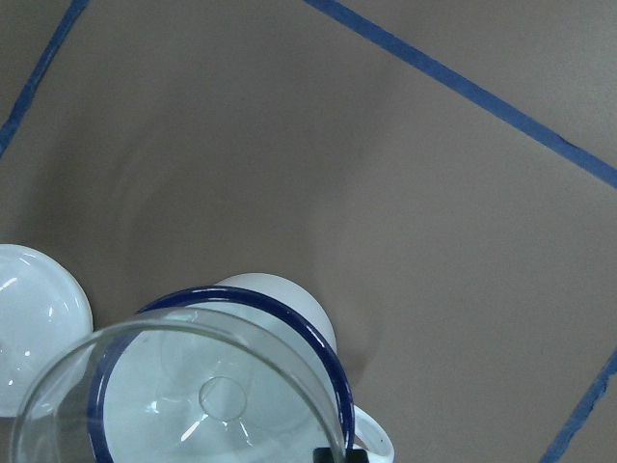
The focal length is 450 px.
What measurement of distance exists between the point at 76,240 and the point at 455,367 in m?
0.247

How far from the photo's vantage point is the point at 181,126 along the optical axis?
0.275 meters

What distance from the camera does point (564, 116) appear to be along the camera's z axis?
0.862ft

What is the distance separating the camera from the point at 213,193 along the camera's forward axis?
0.275 metres

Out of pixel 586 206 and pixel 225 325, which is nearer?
pixel 225 325

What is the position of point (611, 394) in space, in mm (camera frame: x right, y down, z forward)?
(182, 97, 268)

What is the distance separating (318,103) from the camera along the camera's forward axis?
270 millimetres

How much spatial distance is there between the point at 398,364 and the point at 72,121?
25.1 centimetres

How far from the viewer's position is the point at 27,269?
27.5 cm

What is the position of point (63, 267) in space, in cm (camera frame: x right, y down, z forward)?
(-15.3, 2.1, 27.9)

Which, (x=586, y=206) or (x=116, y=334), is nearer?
(x=116, y=334)

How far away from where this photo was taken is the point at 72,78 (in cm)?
27.7

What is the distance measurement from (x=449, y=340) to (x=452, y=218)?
74mm

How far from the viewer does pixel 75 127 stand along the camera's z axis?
0.278 m

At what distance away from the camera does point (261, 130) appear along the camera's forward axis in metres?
0.272

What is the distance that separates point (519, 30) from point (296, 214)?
0.170 meters

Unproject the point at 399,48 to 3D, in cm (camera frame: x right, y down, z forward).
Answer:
(5.4, -11.0, 26.6)

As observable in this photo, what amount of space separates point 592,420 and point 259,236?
230 millimetres

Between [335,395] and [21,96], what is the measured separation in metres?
0.261

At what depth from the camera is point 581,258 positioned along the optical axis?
0.266 metres
